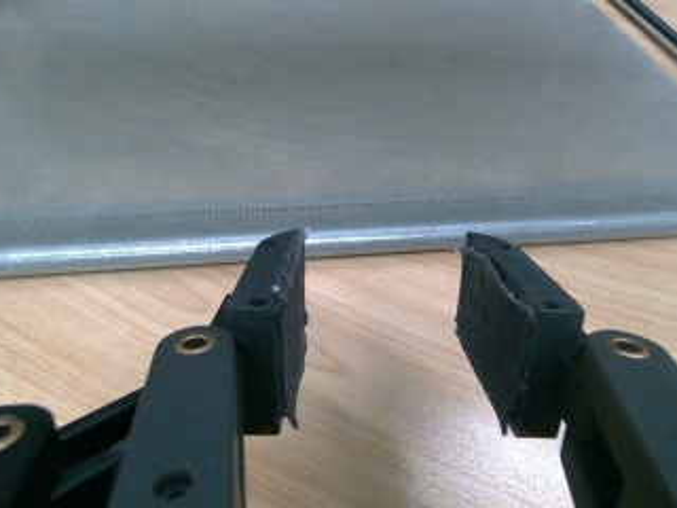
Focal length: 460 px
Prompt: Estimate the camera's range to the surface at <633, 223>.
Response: ~0.181 m

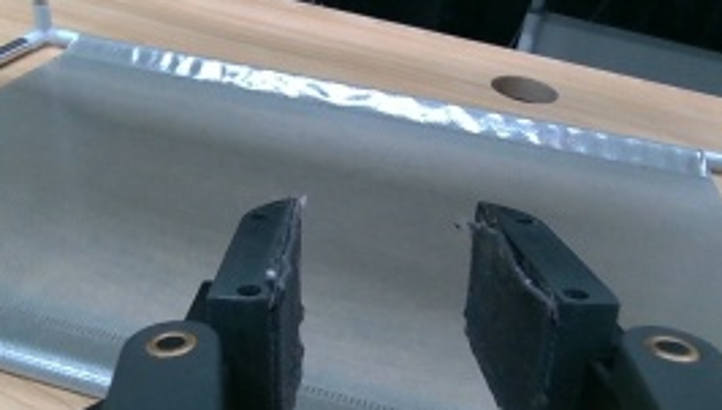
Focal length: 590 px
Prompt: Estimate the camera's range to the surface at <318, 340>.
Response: ~0.216 m

